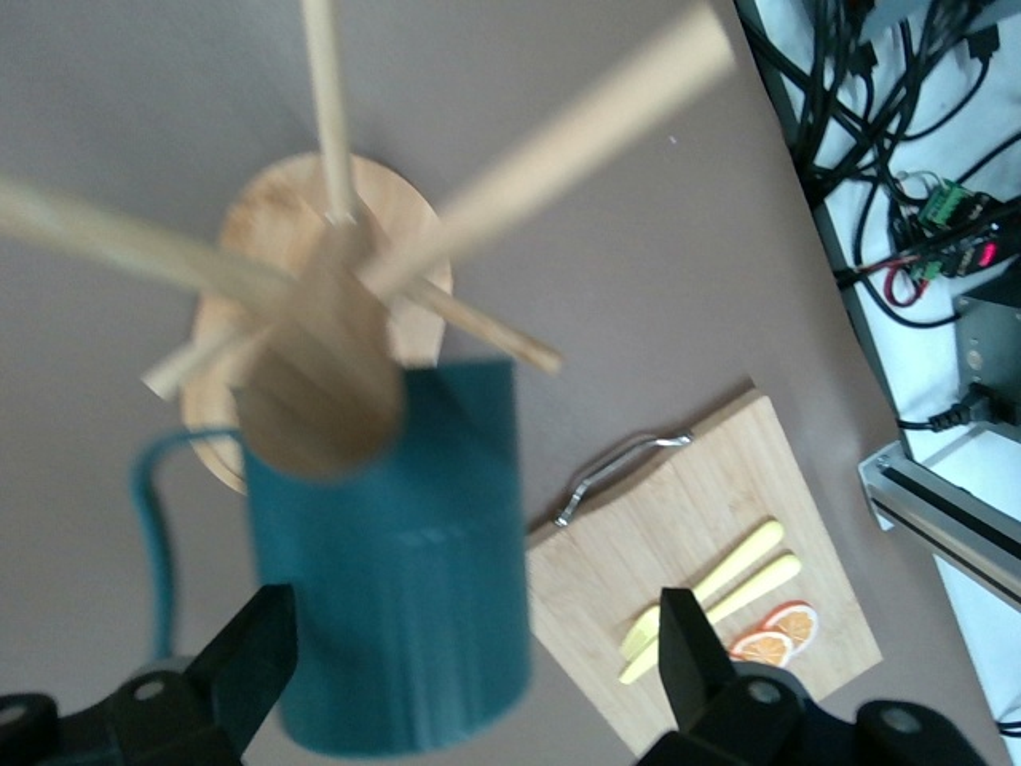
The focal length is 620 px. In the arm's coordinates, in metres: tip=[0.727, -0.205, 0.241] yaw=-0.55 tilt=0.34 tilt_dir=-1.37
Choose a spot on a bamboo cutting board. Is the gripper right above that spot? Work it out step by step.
Bamboo cutting board: pixel (667, 530)
Going straight down, the gripper lands at: (476, 623)
Gap right in the image ≈ 0.181 m
Gap up in the image ≈ -0.141 m (measured parallel to the ground, though from here the point appears above the landing spot)
Image right, in the arm's axes = (cos(yaw), sin(yaw)) = (cos(-0.55), sin(-0.55)) = (0.853, -0.523)
Image up, in the arm's axes = (-sin(yaw), cos(yaw)) = (0.523, 0.853)
Move = gap right * image right + gap up * image up = 0.181 * (0.853, -0.523) + (-0.141) * (0.523, 0.853) = (0.081, -0.215) m
New position = tip + move = (0.727, -0.205) + (0.081, -0.215) = (0.808, -0.420) m
Length of the move = sqrt(0.081^2 + (-0.215)^2) = 0.230 m
Lined up (within 0.02 m)? 0.230 >= 0.02, so no
